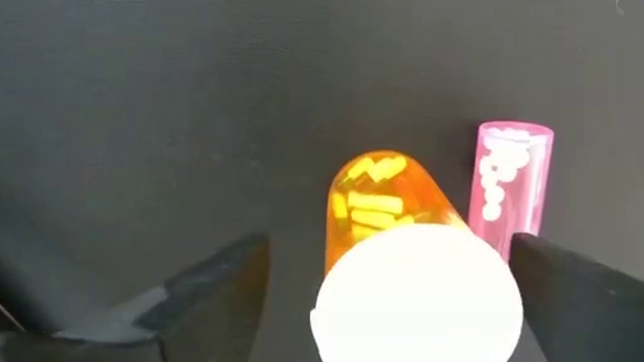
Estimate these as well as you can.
Question: which one is more distant the surface at [634, 147] or the surface at [392, 203]
(a) the surface at [634, 147]
(b) the surface at [392, 203]
Answer: a

Question: which one is more distant the surface at [481, 274] or the surface at [399, 91]
(a) the surface at [481, 274]
(b) the surface at [399, 91]
Answer: b

Question: which one is more distant the surface at [223, 204] or the surface at [425, 66]
(a) the surface at [223, 204]
(b) the surface at [425, 66]
Answer: a

Question: how far away is the surface at [381, 130] from the camera in this shot
(a) 4 in
(b) 6 in
Answer: b

